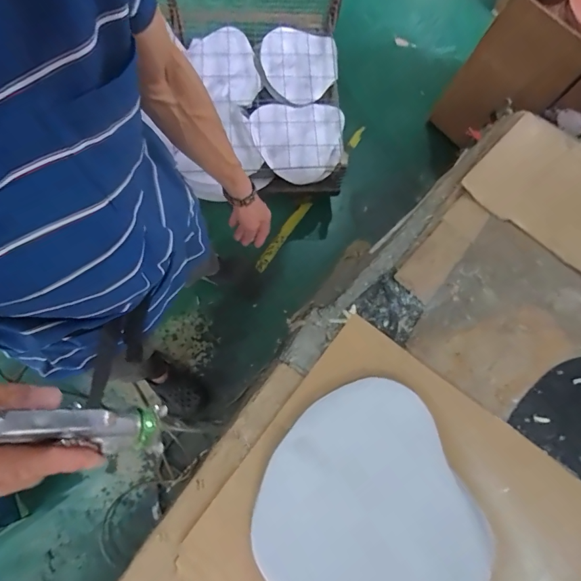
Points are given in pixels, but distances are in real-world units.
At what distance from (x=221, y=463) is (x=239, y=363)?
776 millimetres

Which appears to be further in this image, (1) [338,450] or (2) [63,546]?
(2) [63,546]

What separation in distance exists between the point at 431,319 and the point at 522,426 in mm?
243

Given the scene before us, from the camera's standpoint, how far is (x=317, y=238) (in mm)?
1595

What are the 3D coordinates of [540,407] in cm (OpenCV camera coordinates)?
(44.6, 20.8, 69.4)

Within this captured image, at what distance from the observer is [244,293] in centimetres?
147.1

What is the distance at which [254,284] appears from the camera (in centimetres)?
150.0

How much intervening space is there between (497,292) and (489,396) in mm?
195

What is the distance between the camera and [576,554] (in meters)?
0.632

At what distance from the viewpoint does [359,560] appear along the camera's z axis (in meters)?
0.541

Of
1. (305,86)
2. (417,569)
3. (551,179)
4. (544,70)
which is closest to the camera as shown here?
(417,569)

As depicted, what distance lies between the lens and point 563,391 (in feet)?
2.296

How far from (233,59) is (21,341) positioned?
1.399m

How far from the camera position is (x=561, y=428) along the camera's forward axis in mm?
688

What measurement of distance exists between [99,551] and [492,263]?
1.401 m

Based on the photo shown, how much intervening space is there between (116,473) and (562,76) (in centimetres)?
186.3

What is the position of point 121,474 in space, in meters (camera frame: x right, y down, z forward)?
(-0.560, 0.609, 1.290)

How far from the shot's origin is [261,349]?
143.0 cm

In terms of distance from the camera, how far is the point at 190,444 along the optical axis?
1266 millimetres

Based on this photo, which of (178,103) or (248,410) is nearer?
(178,103)

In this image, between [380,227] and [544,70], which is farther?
[380,227]

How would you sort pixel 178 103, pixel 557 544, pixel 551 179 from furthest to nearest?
1. pixel 551 179
2. pixel 557 544
3. pixel 178 103

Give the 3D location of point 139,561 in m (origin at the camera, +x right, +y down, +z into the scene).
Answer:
(-0.233, 0.418, 0.600)
